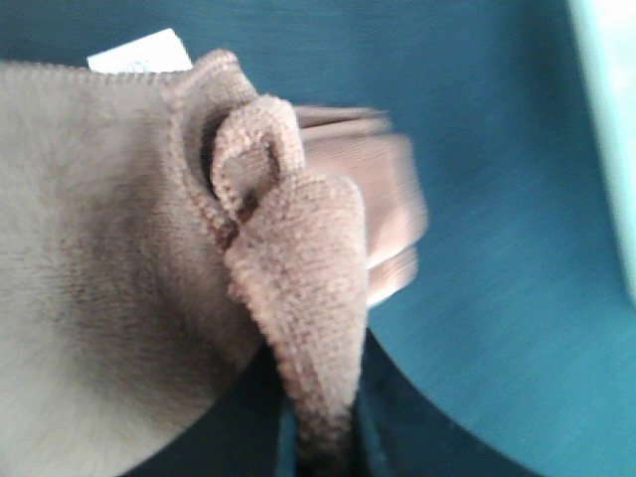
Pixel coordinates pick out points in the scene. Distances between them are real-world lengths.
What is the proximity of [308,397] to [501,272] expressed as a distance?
0.271 m

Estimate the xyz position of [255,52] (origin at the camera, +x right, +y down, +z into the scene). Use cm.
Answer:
(-2.8, -7.6, 22.6)

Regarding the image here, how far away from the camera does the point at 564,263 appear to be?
36.1 centimetres

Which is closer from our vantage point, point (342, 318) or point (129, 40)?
point (342, 318)

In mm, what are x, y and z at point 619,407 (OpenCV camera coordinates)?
(238, 150, 387)

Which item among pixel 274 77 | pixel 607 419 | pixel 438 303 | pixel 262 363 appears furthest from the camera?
pixel 607 419

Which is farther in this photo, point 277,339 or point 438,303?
point 438,303

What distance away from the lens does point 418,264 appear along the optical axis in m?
0.277

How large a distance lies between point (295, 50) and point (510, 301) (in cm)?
21.0

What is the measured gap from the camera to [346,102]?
25.4cm

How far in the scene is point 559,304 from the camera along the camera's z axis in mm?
354

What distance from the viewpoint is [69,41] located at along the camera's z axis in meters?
0.181

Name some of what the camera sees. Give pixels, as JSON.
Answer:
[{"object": "bunched cloth", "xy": [288, 298]}, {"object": "white tag", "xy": [139, 49]}]

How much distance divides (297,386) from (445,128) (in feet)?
0.818

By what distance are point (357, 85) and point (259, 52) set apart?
5.8 cm

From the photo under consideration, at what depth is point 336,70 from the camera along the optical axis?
9.97 inches

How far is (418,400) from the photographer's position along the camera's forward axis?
0.259 ft

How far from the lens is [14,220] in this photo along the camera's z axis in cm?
12.5
